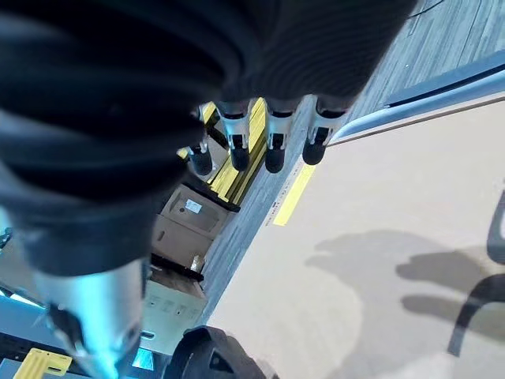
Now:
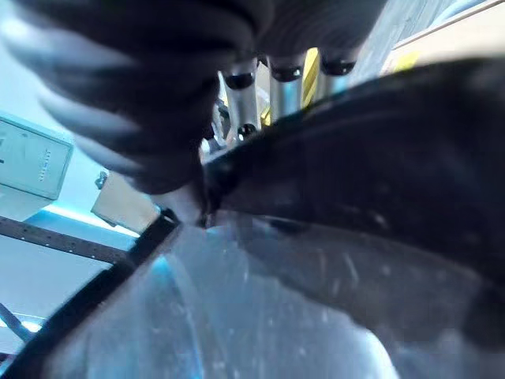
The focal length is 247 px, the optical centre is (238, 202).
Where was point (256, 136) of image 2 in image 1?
moved
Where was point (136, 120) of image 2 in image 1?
on the gripper
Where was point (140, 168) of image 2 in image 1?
on the gripper
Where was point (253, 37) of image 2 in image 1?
on the gripper
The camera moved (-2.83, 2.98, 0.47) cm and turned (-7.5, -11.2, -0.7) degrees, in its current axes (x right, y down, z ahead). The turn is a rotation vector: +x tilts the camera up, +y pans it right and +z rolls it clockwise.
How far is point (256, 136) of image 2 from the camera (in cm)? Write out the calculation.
Match in image 1: it moved, so can't triangulate
Estimated depth ≈ 8.2 cm
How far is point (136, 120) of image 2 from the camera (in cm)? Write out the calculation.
Match in image 1: it moves with the camera, so can't triangulate
Estimated depth ≈ 5.1 cm
